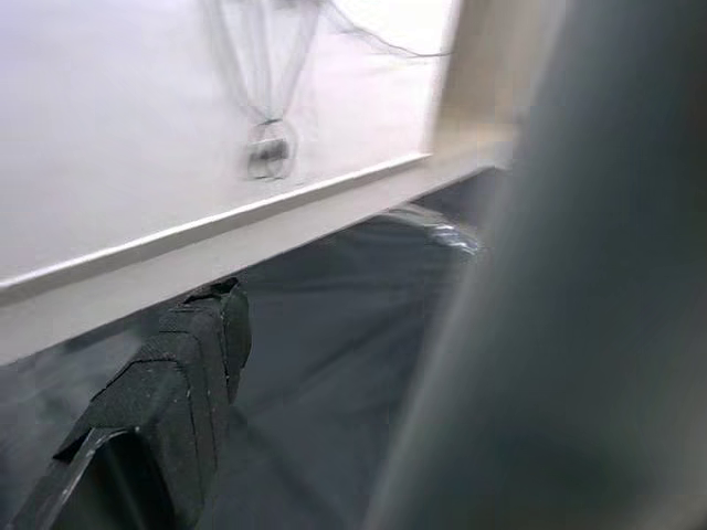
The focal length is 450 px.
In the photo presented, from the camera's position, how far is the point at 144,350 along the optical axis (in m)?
0.07

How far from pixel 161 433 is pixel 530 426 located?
0.05 metres

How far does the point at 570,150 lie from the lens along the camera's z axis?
0.273ft

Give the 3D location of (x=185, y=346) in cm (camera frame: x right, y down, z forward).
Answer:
(-2.8, 1.5, 7.4)

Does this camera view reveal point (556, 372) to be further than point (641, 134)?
No

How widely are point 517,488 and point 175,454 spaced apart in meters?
0.05

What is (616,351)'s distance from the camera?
44mm

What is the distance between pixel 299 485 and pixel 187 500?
238 mm

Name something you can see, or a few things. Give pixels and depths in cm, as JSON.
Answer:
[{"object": "blurry leg", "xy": [552, 331], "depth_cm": 4.6}]

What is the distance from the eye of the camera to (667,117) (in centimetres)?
7.2

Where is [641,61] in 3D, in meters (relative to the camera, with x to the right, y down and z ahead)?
(0.050, -0.034, 0.078)

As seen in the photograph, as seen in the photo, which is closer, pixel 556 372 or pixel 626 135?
pixel 556 372

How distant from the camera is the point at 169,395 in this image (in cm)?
6.6

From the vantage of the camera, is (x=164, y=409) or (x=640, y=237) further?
(x=164, y=409)

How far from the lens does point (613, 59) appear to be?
81mm

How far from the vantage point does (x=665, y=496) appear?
0.05m

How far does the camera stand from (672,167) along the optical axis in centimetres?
4.6

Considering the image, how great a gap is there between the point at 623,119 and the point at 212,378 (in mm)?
83
